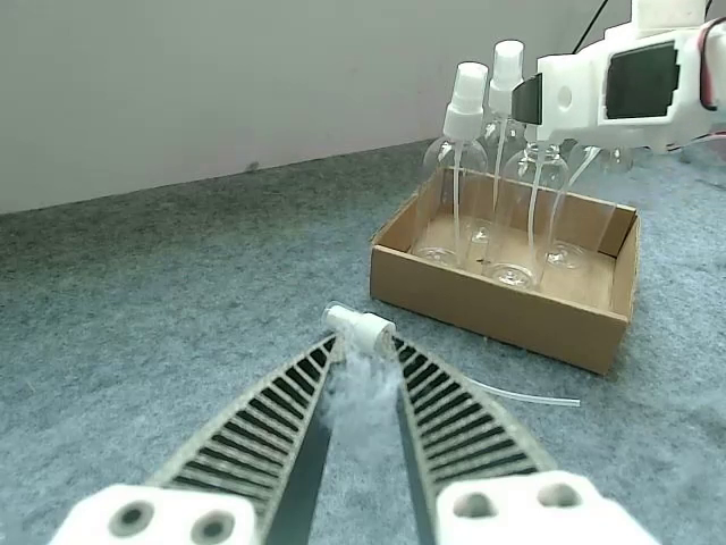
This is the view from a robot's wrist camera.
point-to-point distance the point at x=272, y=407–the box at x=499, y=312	22.3 cm
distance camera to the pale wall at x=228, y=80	43.8 cm
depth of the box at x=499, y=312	30.4 cm
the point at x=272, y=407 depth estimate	10.4 cm
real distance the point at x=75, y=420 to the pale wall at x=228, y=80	30.4 cm
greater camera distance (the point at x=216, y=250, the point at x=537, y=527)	the point at x=216, y=250
